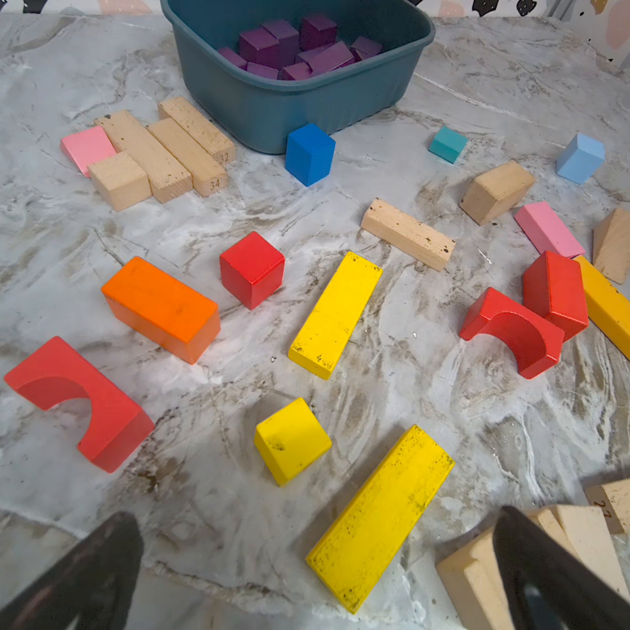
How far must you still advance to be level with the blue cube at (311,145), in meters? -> Roughly 0.245 meters
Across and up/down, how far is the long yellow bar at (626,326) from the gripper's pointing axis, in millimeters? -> Right 235 millimeters; down 34 millimeters
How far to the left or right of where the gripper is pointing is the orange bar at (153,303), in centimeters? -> Left 8.9 centimeters
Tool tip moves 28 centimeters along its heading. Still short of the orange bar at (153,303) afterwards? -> No
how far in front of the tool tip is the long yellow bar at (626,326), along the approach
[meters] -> Roughly 0.177 meters
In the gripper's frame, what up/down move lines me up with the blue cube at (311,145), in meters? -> Up 0.080 meters
